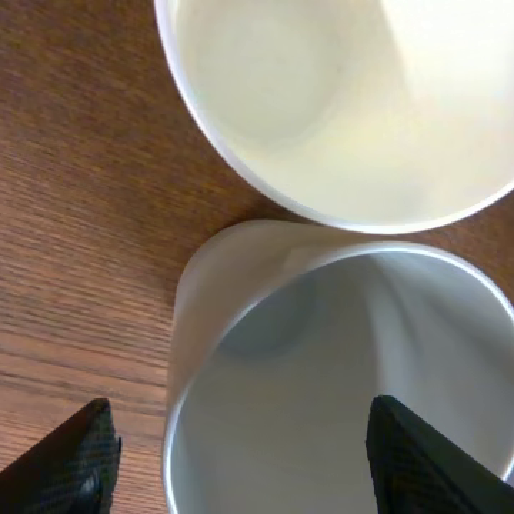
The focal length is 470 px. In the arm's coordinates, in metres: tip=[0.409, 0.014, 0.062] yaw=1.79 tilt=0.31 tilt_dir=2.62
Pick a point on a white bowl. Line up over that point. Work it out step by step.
White bowl: pixel (383, 107)
Where the gripper would land: (200, 307)
Offset right in the image ~ 0.051 m
Offset up in the image ~ 0.068 m
Image right, in the arm's axes = (cos(yaw), sin(yaw)) = (cos(1.79), sin(1.79)) = (-0.217, 0.976)
Image up, in the arm's axes = (-sin(yaw), cos(yaw)) = (-0.976, -0.217)
Move = offset right * image right + offset up * image up = 0.051 * (-0.217, 0.976) + 0.068 * (-0.976, -0.217) = (-0.077, 0.035) m
Goal = tip + move = (0.409, 0.014) + (-0.077, 0.035) = (0.332, 0.049) m
Distance to move = sqrt((-0.077)**2 + 0.035**2) = 0.085 m
Lined up already (within 0.02 m)? 0.085 >= 0.02, so no
